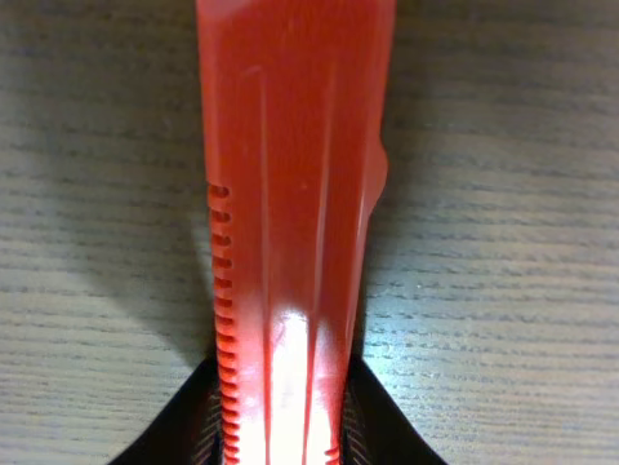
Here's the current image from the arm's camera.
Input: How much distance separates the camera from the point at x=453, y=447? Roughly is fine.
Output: 12 centimeters
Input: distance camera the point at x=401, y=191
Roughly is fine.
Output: 7 centimeters
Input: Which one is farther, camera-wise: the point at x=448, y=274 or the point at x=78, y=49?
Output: The point at x=448, y=274
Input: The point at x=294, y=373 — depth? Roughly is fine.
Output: 8 centimeters
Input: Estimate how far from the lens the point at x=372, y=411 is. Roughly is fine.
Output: 7 centimeters
